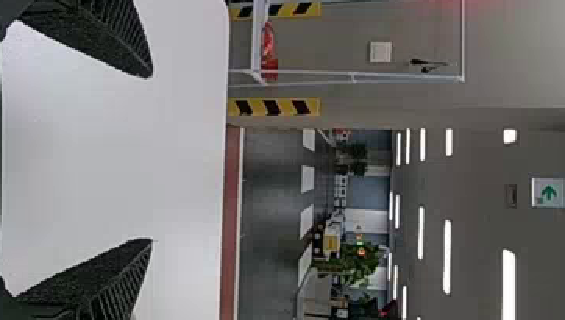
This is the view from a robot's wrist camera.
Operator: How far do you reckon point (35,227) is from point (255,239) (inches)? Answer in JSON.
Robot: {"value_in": 140.2}
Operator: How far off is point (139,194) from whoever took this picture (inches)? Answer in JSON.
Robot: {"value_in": 14.6}
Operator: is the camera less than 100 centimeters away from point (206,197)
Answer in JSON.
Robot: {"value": true}
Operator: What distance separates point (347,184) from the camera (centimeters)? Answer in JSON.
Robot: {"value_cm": 1172.2}
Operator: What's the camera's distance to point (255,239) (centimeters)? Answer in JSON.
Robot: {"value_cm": 371.2}
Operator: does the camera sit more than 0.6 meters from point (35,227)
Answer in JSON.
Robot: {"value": false}
